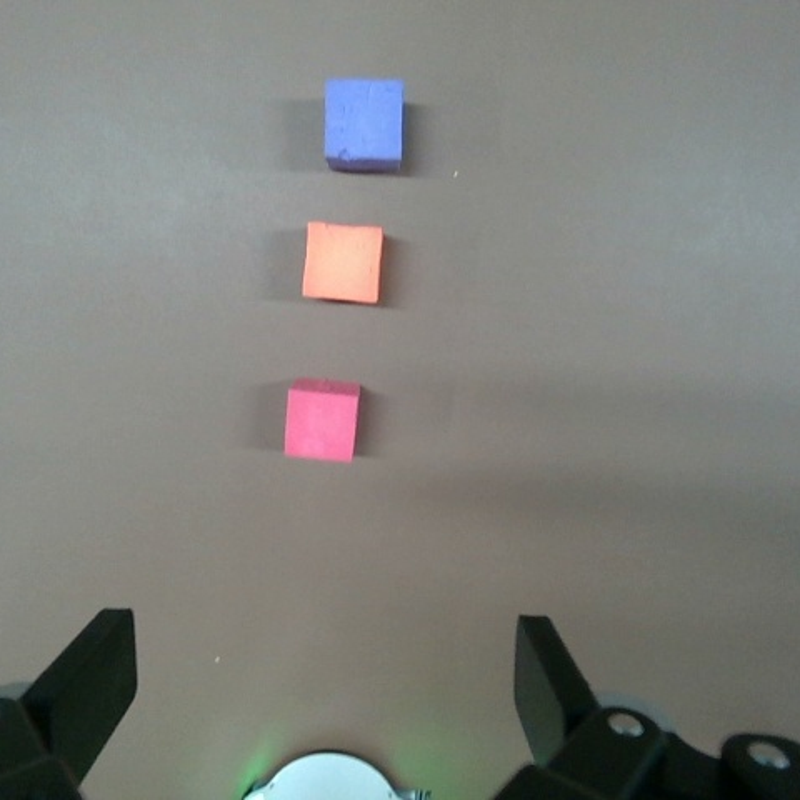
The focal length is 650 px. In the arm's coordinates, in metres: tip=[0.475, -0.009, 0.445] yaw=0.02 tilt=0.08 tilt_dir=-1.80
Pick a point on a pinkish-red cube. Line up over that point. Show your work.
Pinkish-red cube: at (322, 407)
Where the gripper would land: (365, 395)
Gap right in the picture ≈ -0.036 m
Gap up in the picture ≈ -0.001 m
Picture right, in the arm's axes = (cos(yaw), sin(yaw)) = (cos(0.02), sin(0.02)) = (1.000, 0.020)
Picture up, in the arm's axes = (-sin(yaw), cos(yaw)) = (-0.020, 1.000)
Move = gap right × picture right + gap up × picture up = -0.036 × (1.000, 0.020) + (-0.001) × (-0.020, 1.000) = (-0.036, -0.002) m
Goal = tip + move = (0.475, -0.009) + (-0.036, -0.002) = (0.439, -0.011) m
Length of the move = √((-0.036)² + (-0.002)²) = 0.036 m
Lined up before the move (within 0.02 m)? 0.036 ≥ 0.02, so no
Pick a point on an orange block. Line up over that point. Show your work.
Orange block: at (340, 270)
Where the gripper would land: (365, 395)
Gap right in the picture ≈ -0.018 m
Gap up in the picture ≈ 0.112 m
Picture right, in the arm's axes = (cos(yaw), sin(yaw)) = (cos(0.02), sin(0.02)) = (1.000, 0.020)
Picture up, in the arm's axes = (-sin(yaw), cos(yaw)) = (-0.020, 1.000)
Move = gap right × picture right + gap up × picture up = -0.018 × (1.000, 0.020) + 0.112 × (-0.020, 1.000) = (-0.020, 0.112) m
Goal = tip + move = (0.475, -0.009) + (-0.020, 0.112) = (0.455, 0.103) m
Length of the move = √((-0.020)² + 0.112²) = 0.114 m
Lined up before the move (within 0.02 m)? 0.114 ≥ 0.02, so no
